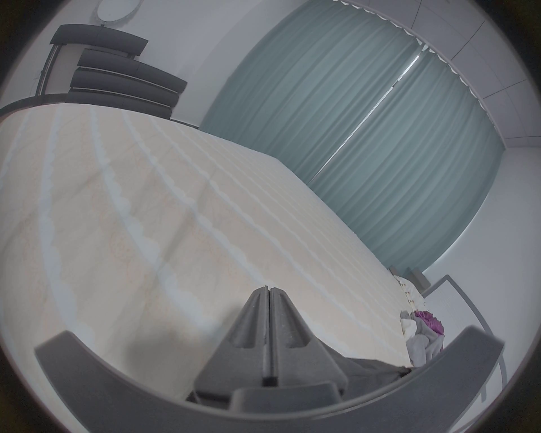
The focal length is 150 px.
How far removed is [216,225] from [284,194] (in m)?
0.346

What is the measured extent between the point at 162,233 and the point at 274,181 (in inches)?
17.86

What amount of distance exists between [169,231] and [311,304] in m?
0.194

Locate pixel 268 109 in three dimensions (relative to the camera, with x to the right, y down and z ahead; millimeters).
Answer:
(-21, -1164, 1366)

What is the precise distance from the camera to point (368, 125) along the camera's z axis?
1065 mm

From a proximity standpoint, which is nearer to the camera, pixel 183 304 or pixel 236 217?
pixel 183 304

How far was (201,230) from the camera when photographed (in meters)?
0.154

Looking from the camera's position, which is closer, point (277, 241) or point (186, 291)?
point (186, 291)

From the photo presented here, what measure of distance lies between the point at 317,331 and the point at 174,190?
25.3 centimetres

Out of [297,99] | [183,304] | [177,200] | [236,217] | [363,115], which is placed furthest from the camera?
[297,99]

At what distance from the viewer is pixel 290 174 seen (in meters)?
1.013

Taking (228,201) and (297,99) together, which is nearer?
(228,201)

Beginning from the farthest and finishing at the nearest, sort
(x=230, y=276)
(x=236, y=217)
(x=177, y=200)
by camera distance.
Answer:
1. (x=236, y=217)
2. (x=177, y=200)
3. (x=230, y=276)

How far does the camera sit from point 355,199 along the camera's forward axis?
4.211ft

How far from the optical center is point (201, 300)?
0.100m

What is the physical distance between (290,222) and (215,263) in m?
0.226

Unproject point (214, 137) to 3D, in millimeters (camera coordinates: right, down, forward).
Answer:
(-208, -295, 484)

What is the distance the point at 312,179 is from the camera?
1.392m

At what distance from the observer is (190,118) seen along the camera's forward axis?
1.539 meters

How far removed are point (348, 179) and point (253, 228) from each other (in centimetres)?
134.8

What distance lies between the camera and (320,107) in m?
1.183

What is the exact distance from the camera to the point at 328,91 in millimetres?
1103

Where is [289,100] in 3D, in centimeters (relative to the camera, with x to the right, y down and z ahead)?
(20.0, -120.9, 126.4)
